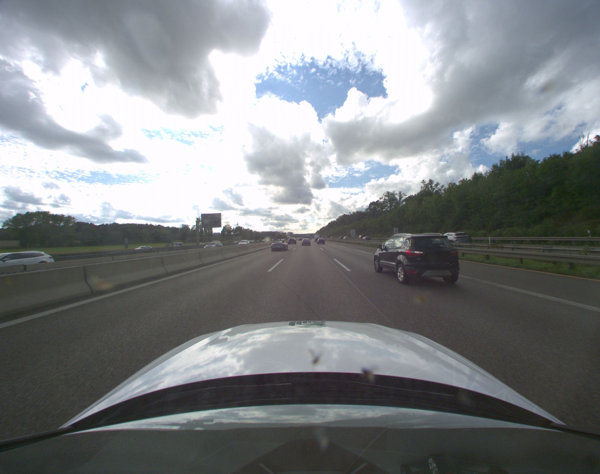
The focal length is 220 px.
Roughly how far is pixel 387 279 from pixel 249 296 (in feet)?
15.8

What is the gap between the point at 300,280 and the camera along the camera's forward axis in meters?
8.09

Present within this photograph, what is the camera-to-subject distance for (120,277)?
7.76 meters

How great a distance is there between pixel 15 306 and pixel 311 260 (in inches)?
490

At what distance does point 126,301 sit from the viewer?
18.5 ft

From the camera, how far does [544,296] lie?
5.45 metres

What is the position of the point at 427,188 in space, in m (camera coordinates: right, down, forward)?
(38.18, -14.33, 69.27)

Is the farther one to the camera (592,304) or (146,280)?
(146,280)

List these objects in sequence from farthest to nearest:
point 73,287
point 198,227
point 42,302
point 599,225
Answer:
point 198,227
point 599,225
point 73,287
point 42,302

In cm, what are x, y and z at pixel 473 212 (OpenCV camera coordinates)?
(3109, -413, 4117)

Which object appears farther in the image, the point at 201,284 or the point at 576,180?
the point at 576,180

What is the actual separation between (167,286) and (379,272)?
7968 millimetres

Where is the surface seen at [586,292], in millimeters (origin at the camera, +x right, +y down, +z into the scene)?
(7378, 1455, 5857)

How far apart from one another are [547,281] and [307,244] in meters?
36.5

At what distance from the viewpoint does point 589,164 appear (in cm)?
2203

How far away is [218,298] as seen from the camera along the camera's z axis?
18.9 feet

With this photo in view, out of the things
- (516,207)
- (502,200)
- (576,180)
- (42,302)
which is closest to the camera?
(42,302)

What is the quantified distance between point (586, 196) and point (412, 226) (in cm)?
3336

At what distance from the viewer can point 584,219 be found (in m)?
21.4

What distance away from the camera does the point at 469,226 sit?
3543 cm

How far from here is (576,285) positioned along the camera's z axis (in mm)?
6692

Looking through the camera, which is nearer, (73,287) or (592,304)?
(592,304)

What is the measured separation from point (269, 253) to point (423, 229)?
40454mm
